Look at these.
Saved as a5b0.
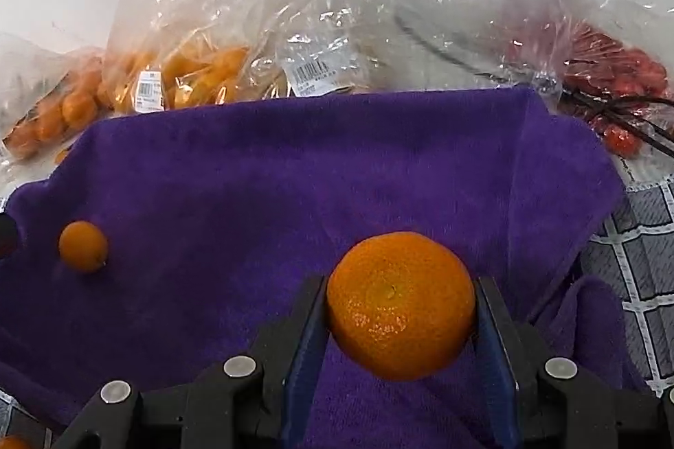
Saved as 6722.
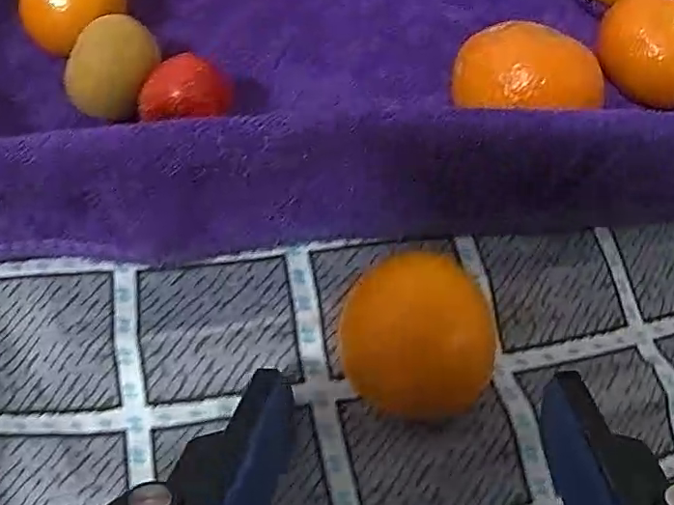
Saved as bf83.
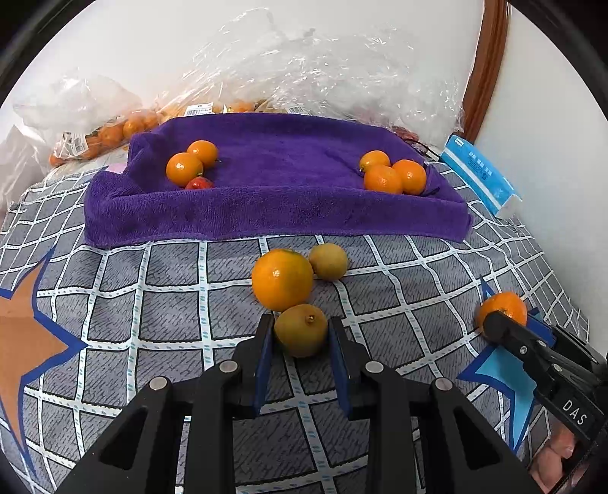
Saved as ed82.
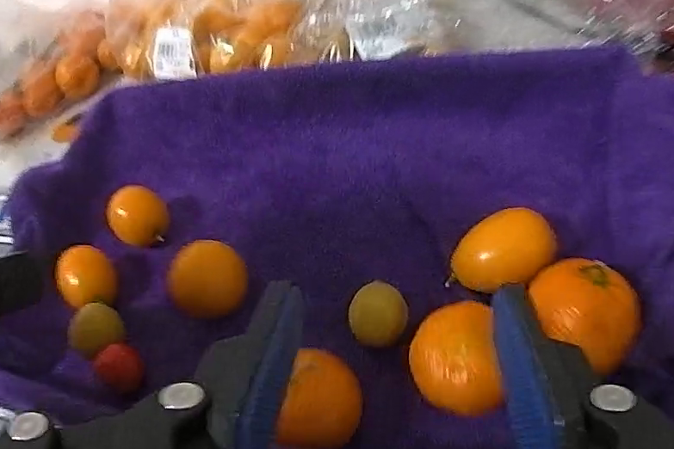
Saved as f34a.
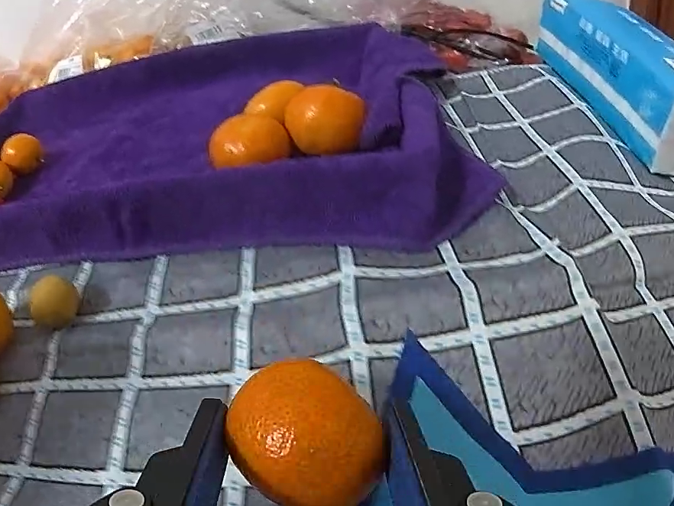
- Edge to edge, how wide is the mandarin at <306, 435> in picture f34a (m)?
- 0.039 m
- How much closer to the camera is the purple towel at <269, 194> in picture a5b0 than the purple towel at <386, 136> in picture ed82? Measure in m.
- 0.048 m
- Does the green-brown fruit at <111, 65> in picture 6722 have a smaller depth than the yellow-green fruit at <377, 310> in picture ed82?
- yes
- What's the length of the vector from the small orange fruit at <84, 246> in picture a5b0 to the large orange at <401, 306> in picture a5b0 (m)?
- 0.206 m
